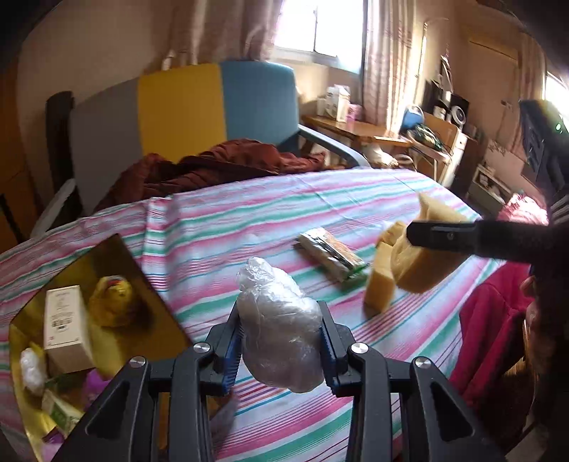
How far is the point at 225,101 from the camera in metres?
0.757

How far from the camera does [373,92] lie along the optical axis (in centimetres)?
111.4

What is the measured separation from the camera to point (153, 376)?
2.37 inches

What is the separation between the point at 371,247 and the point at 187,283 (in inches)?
11.03

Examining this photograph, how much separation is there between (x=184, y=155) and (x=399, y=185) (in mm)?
822

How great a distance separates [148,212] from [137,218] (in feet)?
0.085

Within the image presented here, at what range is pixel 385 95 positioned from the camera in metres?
1.070

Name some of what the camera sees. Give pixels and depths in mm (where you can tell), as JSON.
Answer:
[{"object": "yellow toy", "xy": [113, 302], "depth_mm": 180}, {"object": "crumpled clear plastic bag", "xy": [277, 326]}, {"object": "chair", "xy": [199, 103], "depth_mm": 716}, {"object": "open gold-lined box", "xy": [142, 284]}, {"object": "dark red garment", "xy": [213, 166], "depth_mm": 526}, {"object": "striped tablecloth", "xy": [248, 213], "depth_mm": 383}]

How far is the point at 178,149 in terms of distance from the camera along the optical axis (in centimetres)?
77.8

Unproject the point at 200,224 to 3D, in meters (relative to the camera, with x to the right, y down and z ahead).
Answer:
(-0.132, -0.041, 0.349)

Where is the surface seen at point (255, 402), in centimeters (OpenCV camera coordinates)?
(-2.1, 13.8, 16.2)

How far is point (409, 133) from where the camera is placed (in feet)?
4.636

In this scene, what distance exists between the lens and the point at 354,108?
3.719 ft

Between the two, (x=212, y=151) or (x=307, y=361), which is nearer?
(x=307, y=361)

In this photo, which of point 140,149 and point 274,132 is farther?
point 274,132

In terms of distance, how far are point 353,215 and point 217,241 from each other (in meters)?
0.254

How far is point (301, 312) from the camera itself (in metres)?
0.091

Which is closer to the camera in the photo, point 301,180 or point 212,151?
point 301,180
